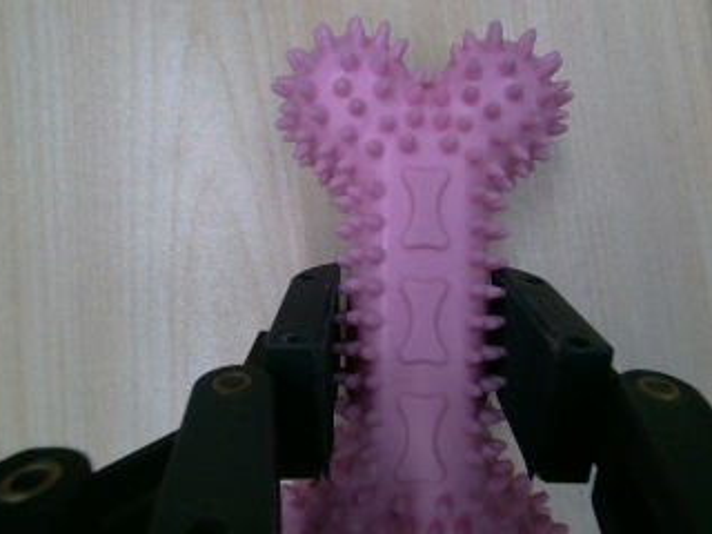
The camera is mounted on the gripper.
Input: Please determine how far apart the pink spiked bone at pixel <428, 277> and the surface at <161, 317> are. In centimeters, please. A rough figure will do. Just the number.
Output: 7
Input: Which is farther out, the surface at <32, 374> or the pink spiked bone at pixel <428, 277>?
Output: surface at <32, 374>
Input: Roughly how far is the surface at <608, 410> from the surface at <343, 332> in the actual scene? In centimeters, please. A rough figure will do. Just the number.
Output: 4
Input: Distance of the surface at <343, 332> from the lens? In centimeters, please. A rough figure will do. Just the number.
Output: 9
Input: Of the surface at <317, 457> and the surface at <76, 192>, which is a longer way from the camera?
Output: surface at <76, 192>
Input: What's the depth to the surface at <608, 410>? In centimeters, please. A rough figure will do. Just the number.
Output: 7
